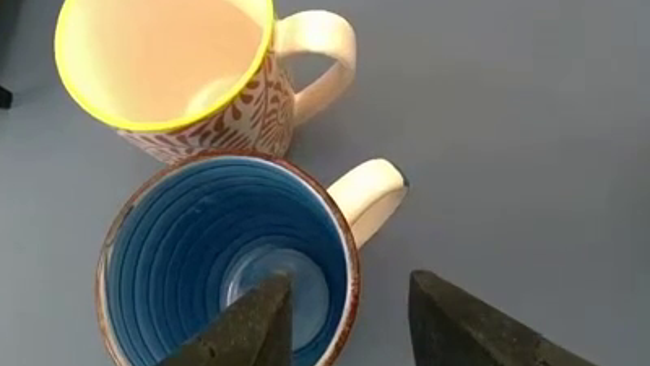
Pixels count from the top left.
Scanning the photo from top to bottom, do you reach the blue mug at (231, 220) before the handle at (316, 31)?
No

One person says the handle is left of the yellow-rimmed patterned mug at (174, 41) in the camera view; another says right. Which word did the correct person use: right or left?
Right

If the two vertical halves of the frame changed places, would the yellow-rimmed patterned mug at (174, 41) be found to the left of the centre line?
No

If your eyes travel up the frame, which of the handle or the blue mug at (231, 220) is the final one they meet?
The handle

